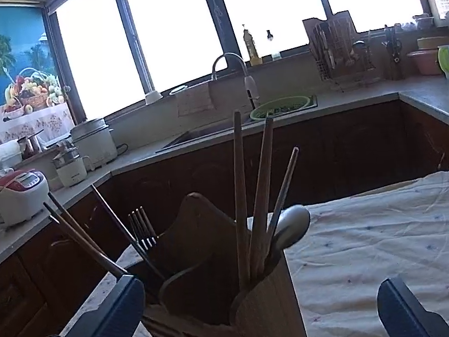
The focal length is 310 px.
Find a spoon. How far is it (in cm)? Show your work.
Location: (293, 224)
Edge pixels: (285, 249), (299, 205)
Size in the image = sqrt((299 - 285)**2 + (249 - 205)**2) = 46 px
True size ~ 3.3 cm
Distance from the camera = focal length * true size / size in the image = 310 * 3.3 / 46 = 22.2 cm
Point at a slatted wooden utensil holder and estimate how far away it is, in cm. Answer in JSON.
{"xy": [237, 331], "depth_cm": 18.9}
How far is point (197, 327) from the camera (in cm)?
21.4
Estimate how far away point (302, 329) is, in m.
0.25
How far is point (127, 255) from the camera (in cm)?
62.7
